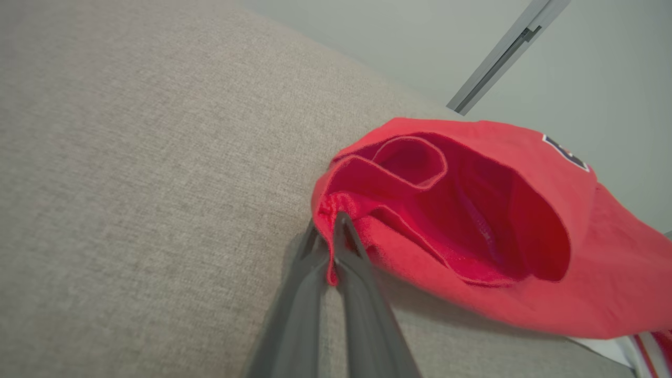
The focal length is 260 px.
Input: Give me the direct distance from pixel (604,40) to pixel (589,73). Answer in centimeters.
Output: 7.2 centimeters.
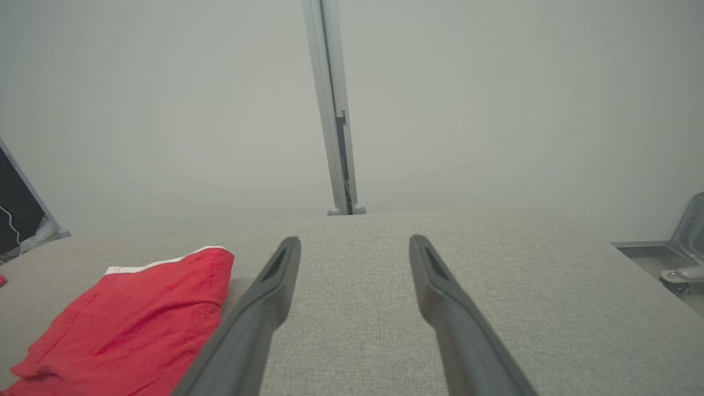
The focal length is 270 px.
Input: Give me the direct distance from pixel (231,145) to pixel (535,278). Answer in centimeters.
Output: 72.4 centimeters.
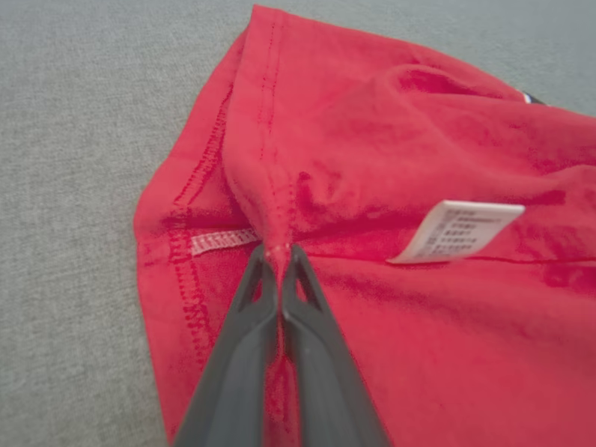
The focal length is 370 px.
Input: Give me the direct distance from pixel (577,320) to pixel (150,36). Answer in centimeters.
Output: 22.3 centimeters.
